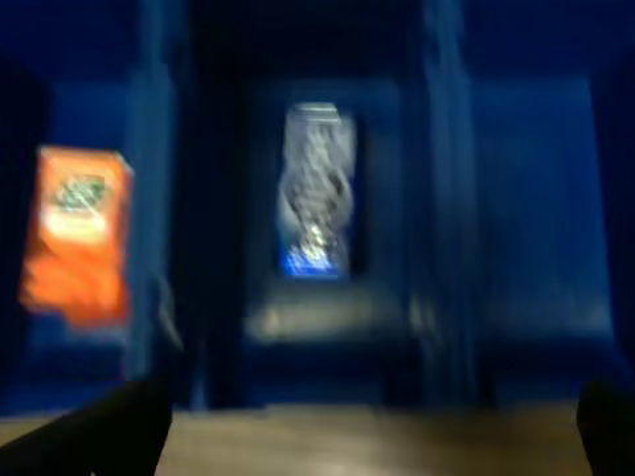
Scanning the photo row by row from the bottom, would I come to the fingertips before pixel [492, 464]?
no
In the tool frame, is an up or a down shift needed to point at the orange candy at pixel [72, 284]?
down
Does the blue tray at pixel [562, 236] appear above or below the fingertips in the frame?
above
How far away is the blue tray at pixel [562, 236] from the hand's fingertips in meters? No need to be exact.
0.15
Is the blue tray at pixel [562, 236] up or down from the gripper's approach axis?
down
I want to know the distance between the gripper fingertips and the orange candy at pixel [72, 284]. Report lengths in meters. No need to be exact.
0.14
